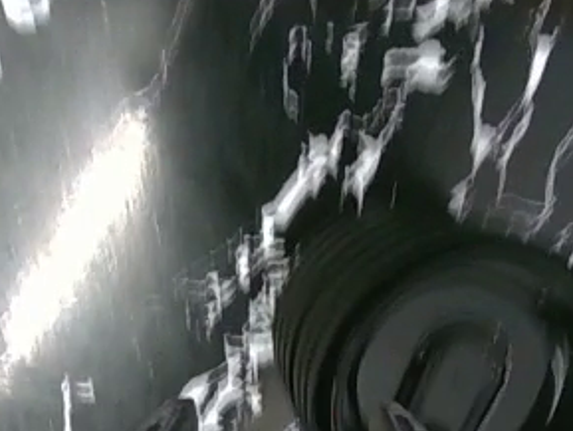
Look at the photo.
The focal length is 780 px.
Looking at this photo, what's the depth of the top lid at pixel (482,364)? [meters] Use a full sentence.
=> The top lid at pixel (482,364) has a depth from the camera of 0.22 m.
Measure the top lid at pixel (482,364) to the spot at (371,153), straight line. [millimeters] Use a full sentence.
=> A string stretched from the top lid at pixel (482,364) to the spot at (371,153) would measure 88 mm.
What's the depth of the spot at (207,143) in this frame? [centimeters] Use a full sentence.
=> The z-distance from the camera to the spot at (207,143) is 27 cm.
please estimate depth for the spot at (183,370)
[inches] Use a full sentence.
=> The camera is separated from the spot at (183,370) by 11 in.
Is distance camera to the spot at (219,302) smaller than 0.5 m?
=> Yes.
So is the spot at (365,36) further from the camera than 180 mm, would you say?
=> Yes.
